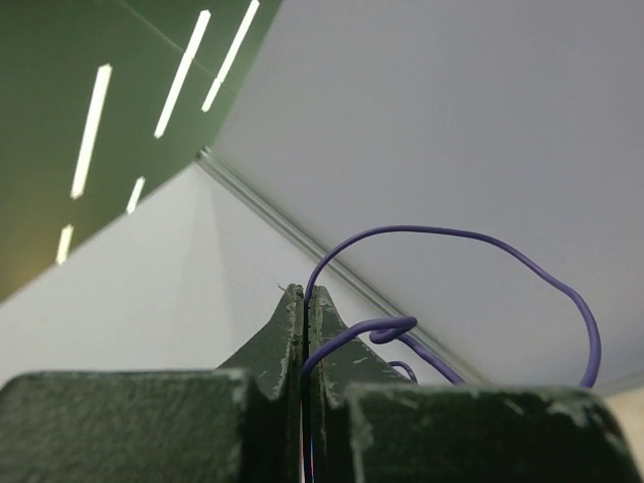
Is the point at (435, 163) or is the point at (526, 24) the farther one from the camera?

the point at (435, 163)

Find the depth of the point at (632, 121). In mm, please. No need to be exact.

643 mm

how far away is the point at (117, 84) from the camera in this shot
In mm, please. No need to be exact.

2231 mm

Which is the closer of the two, the point at (341, 266) or the point at (638, 74)?

the point at (638, 74)

the depth at the point at (389, 308) (mm)? No need to be exact.

1015 mm

Could you work out the distance between the point at (526, 24) and the point at (389, 308) (mm)? No need to be exact.

622 mm

